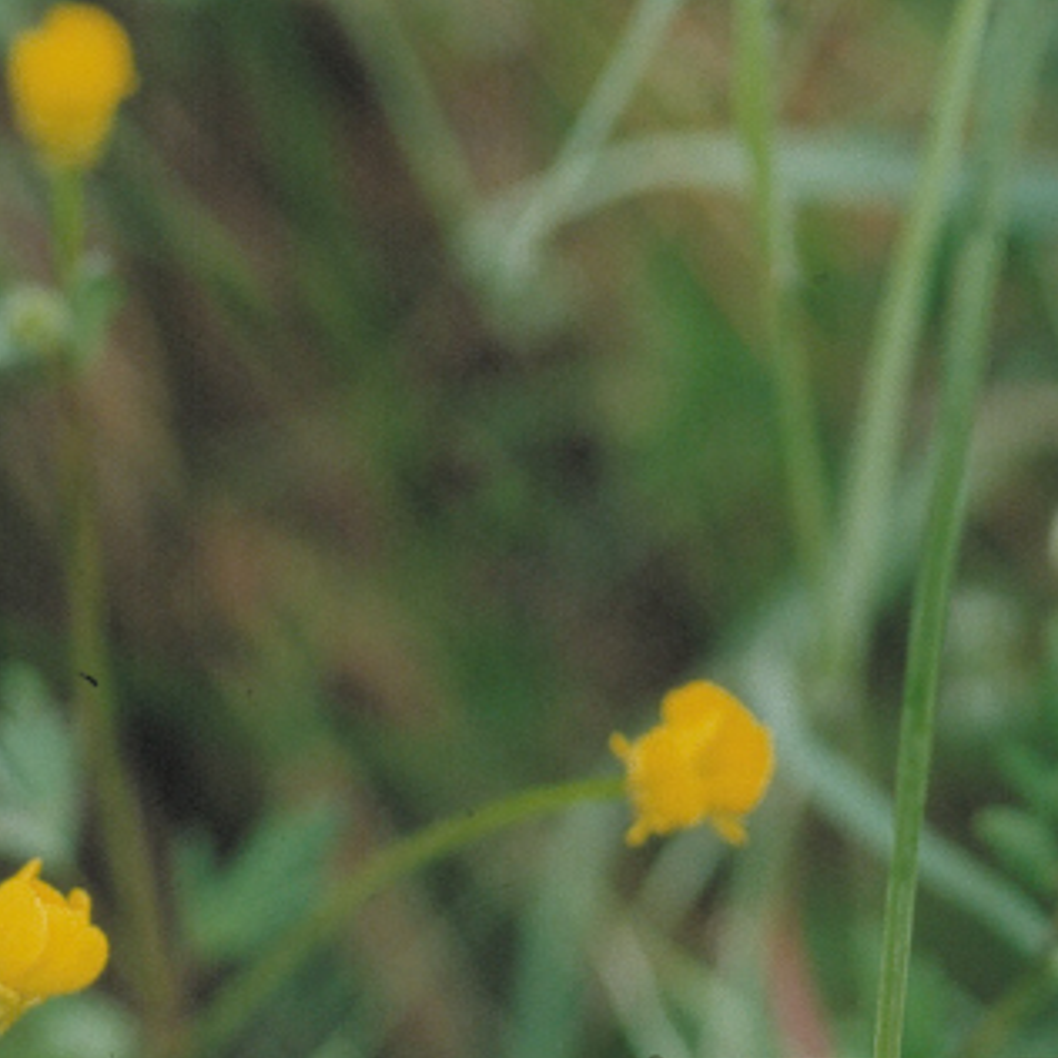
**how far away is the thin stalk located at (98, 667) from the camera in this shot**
I'd say 295 mm.

